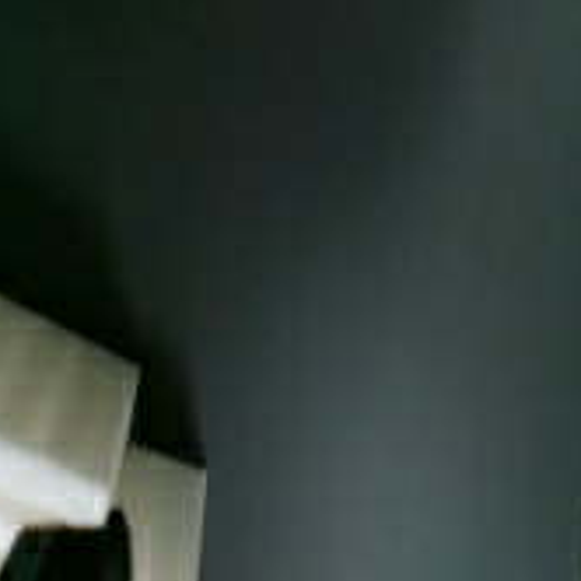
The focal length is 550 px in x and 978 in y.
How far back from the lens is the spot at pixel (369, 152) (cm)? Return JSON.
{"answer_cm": 13.3}

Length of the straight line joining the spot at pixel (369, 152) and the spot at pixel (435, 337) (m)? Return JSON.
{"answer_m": 0.035}

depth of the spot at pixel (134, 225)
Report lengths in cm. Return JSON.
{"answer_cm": 13.5}

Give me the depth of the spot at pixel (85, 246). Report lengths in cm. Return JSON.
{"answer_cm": 13.5}

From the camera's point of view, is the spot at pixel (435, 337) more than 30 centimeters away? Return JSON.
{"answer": false}

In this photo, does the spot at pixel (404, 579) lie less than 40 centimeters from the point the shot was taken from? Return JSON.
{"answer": true}

